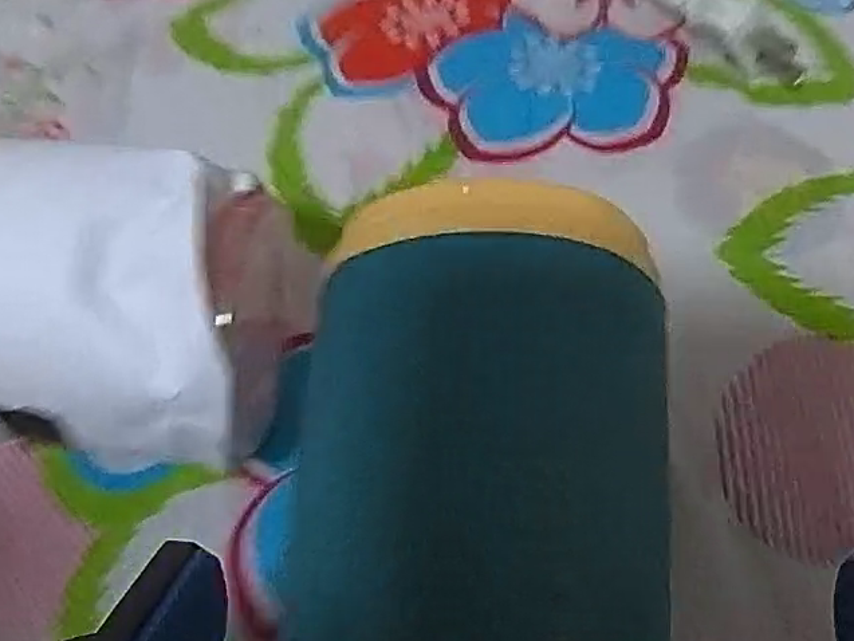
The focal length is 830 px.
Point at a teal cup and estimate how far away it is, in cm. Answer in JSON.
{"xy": [483, 525], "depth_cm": 11.7}
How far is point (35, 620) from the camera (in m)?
0.156
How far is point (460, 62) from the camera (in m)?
0.243
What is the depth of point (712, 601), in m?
0.161
